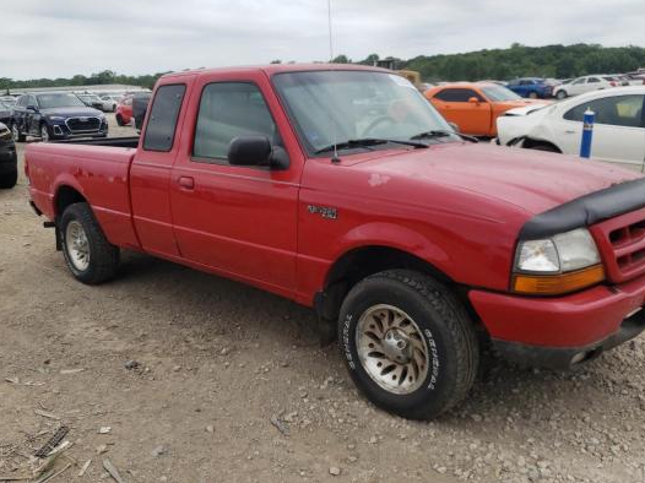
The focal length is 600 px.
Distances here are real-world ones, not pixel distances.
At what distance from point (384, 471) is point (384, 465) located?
1.7 inches

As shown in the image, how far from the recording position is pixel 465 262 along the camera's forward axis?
109 inches

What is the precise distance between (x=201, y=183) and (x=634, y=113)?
6.26m

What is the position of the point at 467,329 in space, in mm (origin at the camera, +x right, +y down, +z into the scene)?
(715, 431, 2957)

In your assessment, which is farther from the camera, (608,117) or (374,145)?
(608,117)

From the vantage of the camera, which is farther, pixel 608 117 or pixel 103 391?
pixel 608 117

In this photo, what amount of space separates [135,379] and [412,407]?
5.88ft

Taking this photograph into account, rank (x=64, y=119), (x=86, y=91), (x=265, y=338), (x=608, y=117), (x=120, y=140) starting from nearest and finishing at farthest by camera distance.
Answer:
(x=265, y=338) < (x=120, y=140) < (x=608, y=117) < (x=64, y=119) < (x=86, y=91)

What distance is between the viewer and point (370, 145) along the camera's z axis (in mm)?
3653

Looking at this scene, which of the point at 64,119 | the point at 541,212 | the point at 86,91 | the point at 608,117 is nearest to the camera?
the point at 541,212

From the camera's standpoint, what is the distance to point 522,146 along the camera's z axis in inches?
339

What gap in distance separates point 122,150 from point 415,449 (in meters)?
3.37

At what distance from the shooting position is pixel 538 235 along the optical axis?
2.59 metres

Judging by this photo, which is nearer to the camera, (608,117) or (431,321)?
(431,321)

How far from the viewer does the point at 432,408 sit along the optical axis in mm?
3083

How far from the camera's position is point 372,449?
304cm

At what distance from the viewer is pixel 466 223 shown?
276 centimetres

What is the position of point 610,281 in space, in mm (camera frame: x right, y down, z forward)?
(1334, 185, 2783)

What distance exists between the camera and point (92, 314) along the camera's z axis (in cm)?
489

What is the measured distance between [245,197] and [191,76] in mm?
1182

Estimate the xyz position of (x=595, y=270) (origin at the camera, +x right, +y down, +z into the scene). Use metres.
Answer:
(1.24, 0.13, 2.72)

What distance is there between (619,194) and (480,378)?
4.36 feet

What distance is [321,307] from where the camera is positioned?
139 inches
